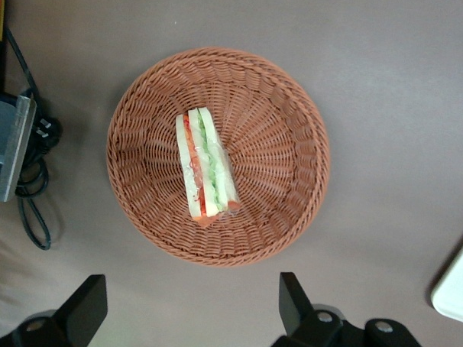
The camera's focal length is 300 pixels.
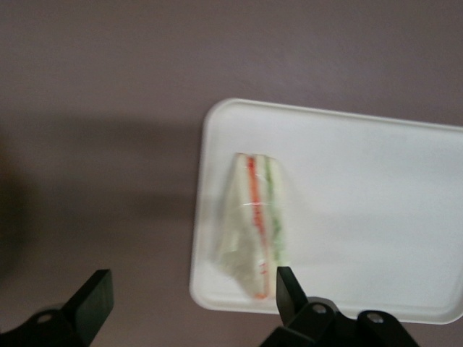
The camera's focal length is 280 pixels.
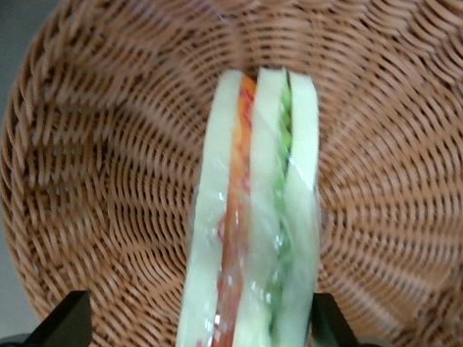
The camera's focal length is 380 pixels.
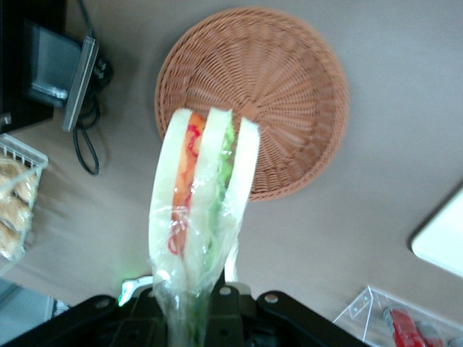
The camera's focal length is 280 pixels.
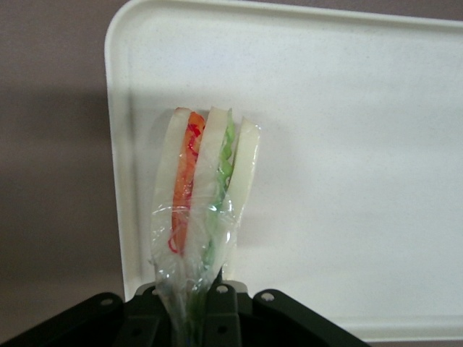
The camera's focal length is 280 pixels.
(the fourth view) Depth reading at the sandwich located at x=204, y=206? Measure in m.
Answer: approx. 0.132 metres
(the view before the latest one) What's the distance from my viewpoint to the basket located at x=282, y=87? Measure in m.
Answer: approx. 0.444 metres
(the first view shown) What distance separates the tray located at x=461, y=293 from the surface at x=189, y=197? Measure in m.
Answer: approx. 0.452 metres
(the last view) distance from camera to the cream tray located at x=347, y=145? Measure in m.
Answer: approx. 0.206 metres
